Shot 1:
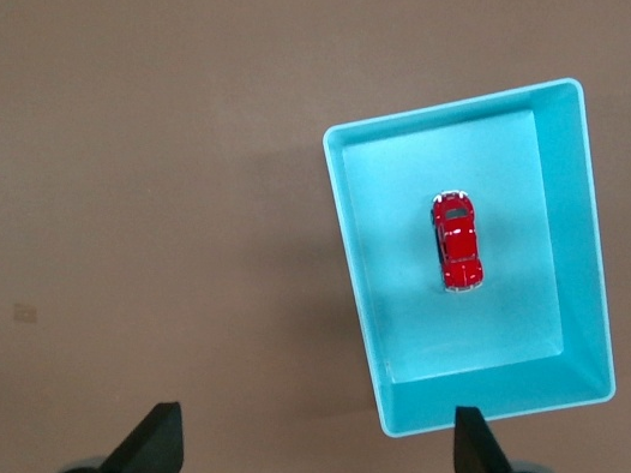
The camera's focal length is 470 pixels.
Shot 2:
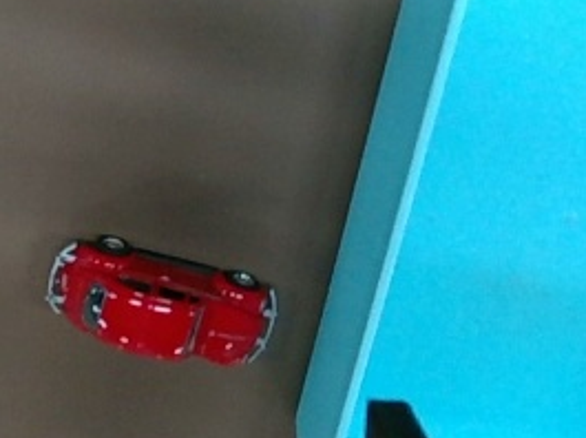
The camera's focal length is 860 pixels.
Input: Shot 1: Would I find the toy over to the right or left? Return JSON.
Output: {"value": "right"}
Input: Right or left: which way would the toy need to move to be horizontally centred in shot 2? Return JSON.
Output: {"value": "right"}
